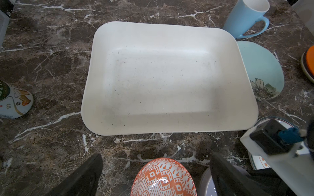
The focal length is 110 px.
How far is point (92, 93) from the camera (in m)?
0.237
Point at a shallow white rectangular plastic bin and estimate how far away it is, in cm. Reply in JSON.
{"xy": [169, 76], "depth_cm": 32.6}
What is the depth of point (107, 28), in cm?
27.5
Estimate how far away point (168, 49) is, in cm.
35.3
